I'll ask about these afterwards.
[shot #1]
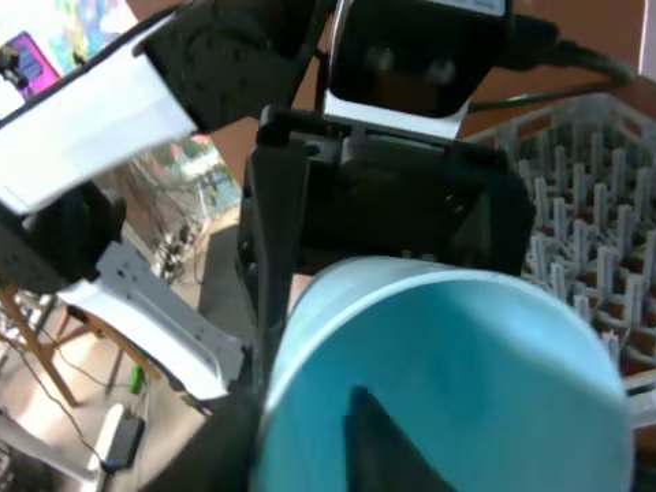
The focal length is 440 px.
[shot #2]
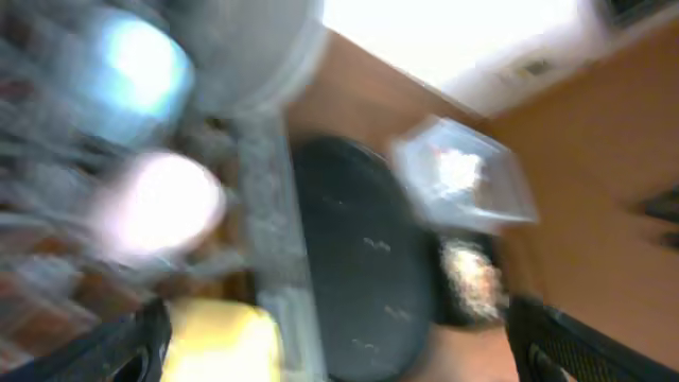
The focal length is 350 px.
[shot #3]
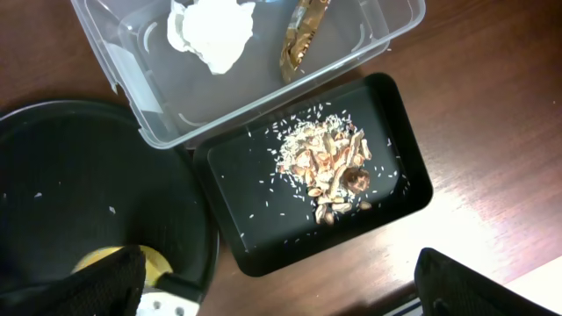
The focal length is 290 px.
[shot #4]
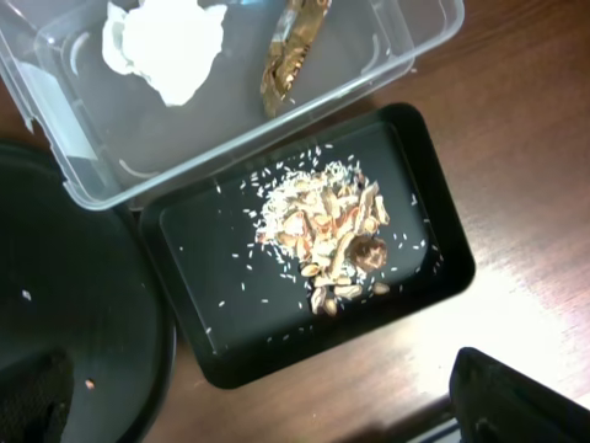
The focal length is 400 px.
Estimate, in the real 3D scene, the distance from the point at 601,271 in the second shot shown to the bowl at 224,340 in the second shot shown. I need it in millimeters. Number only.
988

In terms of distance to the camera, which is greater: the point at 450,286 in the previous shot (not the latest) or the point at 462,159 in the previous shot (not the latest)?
point at 462,159 in the previous shot (not the latest)

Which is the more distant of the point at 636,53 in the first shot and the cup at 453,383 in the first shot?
point at 636,53 in the first shot

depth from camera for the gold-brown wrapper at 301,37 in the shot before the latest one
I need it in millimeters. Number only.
355

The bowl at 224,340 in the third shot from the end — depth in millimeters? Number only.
272

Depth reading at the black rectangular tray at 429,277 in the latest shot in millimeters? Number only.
417

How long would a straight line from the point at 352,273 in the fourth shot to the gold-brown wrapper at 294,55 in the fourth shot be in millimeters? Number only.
212

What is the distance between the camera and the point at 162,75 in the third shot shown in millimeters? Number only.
375

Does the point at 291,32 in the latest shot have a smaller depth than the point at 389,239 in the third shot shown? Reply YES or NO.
YES

